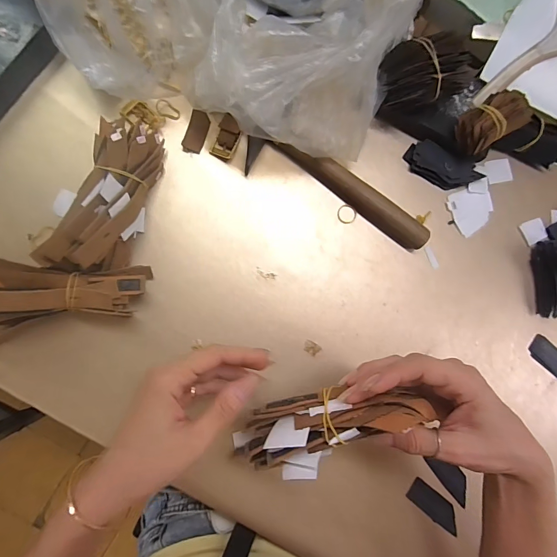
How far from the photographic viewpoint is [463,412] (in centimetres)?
24.4

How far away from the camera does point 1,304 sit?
26.4 centimetres

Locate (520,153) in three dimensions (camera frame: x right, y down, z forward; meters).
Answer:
(0.271, -0.140, 0.393)

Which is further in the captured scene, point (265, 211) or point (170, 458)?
point (265, 211)

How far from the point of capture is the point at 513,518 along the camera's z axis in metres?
0.264

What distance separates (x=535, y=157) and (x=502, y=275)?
0.463 ft

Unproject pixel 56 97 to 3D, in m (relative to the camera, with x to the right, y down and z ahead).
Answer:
(-0.207, -0.168, 0.327)

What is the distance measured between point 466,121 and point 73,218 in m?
0.375

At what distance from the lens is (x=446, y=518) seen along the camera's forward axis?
349 millimetres

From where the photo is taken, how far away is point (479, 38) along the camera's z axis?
37.8cm

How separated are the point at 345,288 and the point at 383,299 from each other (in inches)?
1.64

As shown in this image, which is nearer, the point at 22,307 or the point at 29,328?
the point at 22,307

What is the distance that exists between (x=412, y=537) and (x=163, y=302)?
1.089 ft

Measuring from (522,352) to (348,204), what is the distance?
24.8 centimetres

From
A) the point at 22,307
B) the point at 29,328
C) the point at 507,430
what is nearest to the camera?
the point at 507,430

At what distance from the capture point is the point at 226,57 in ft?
0.908

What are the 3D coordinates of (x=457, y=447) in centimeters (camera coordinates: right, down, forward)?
(12.3, 11.6, 24.0)

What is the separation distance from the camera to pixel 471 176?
1.238 feet

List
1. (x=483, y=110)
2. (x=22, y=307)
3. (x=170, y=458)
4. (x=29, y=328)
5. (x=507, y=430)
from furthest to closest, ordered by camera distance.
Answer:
1. (x=483, y=110)
2. (x=29, y=328)
3. (x=22, y=307)
4. (x=507, y=430)
5. (x=170, y=458)

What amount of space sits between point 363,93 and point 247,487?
14.65 inches

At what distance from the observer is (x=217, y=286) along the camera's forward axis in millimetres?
340

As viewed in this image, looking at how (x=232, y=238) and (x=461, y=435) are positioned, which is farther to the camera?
(x=232, y=238)

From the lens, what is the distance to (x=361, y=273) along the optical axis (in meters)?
0.362
